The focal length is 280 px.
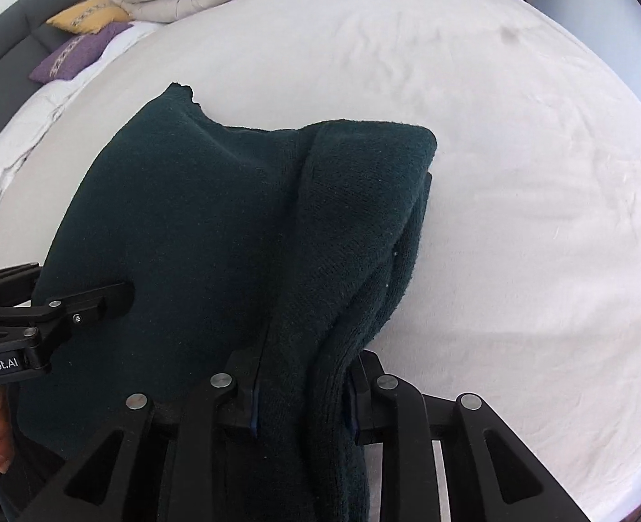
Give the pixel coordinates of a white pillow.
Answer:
[23,140]

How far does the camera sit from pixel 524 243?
150mm

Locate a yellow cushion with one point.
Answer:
[83,14]

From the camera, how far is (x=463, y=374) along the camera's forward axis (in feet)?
0.423

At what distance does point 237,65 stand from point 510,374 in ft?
1.524

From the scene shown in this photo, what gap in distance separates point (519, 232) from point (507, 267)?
2.8 centimetres

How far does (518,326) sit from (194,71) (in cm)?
51.4

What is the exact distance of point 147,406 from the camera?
2.41 inches

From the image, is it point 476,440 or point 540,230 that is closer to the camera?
point 476,440

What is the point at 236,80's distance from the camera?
30.3cm

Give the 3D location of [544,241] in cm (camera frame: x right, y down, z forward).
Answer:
(15.3, -1.2, 14.6)

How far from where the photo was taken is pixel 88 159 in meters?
0.286

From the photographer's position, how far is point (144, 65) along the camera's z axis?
0.438m

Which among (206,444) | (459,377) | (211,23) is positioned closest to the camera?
(206,444)

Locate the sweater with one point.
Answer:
[202, 217]

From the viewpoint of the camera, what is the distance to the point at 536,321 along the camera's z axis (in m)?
0.132

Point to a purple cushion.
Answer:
[74,55]

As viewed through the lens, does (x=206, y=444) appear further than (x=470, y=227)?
No

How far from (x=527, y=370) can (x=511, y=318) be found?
3.4cm

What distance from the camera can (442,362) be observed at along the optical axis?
0.439 ft

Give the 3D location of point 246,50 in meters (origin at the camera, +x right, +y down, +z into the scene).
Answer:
(-0.115, -0.340, 0.351)
